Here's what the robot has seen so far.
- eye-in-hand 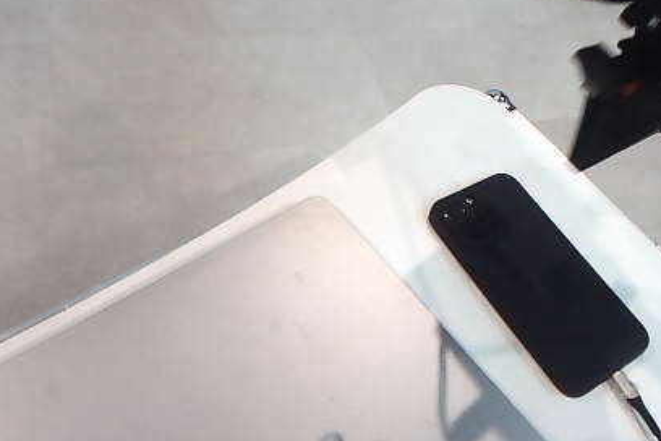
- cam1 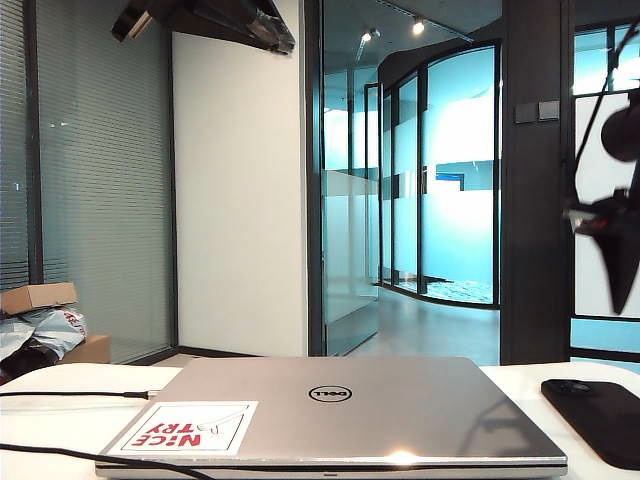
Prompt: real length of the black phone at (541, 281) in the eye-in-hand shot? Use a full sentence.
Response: Lengthwise, the black phone at (541, 281) in the eye-in-hand shot comes in at around 16.1 cm.

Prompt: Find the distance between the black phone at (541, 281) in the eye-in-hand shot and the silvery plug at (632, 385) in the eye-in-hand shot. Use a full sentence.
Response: From the black phone at (541, 281) in the eye-in-hand shot to the silvery plug at (632, 385) in the eye-in-hand shot it is 8.6 cm.

